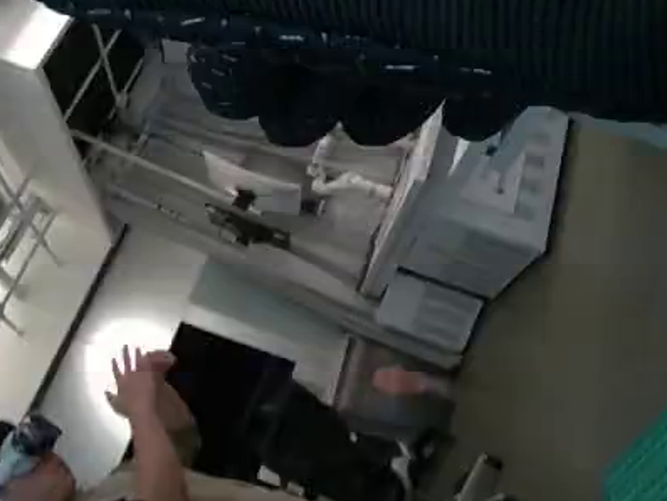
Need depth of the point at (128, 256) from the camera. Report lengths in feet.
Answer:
14.0
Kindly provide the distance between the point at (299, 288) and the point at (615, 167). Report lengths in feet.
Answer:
6.5
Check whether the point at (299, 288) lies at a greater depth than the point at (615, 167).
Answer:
yep
